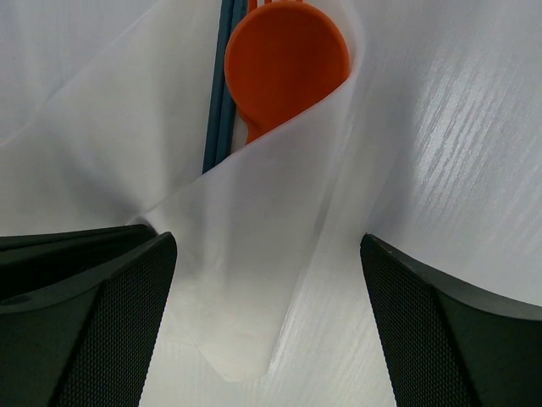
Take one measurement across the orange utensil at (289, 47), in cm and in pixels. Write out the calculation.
True size ≈ 4.0 cm
Edge pixels: (227, 84), (332, 22)
Apparent size = √((332 − 227)² + (84 − 22)²) = 122 px
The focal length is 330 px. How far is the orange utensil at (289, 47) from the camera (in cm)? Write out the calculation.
Depth = focal length × true size ÷ apparent size = 330 × 4.0 ÷ 122 = 10.8 cm
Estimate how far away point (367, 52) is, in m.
0.117
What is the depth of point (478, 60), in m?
0.112
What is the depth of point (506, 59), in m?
0.110
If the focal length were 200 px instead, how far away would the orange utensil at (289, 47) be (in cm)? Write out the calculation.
Depth = focal length × true size ÷ apparent size = 200 × 4.0 ÷ 122 = 6.6 cm
